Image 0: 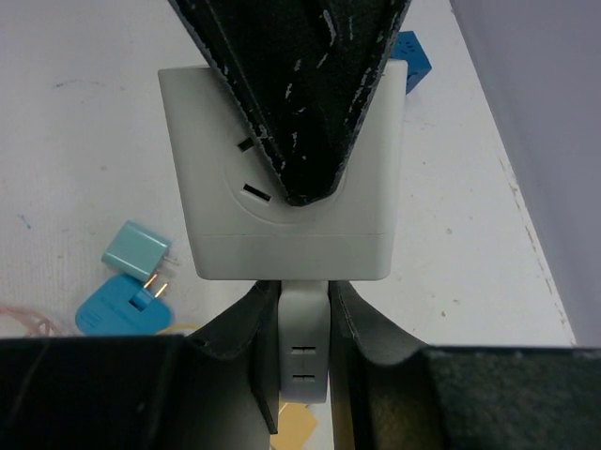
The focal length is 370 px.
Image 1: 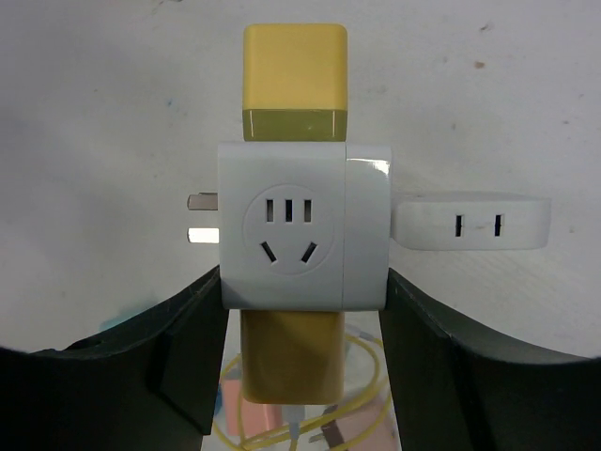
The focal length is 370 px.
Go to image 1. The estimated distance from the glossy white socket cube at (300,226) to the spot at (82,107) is 315 mm.
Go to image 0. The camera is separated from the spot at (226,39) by 71 mm.
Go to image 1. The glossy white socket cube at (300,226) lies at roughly 120 mm from the camera.
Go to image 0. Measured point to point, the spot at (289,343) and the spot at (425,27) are 626 mm apart.
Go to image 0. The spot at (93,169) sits 348 mm from the camera.
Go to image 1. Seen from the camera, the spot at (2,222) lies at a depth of 352 mm.
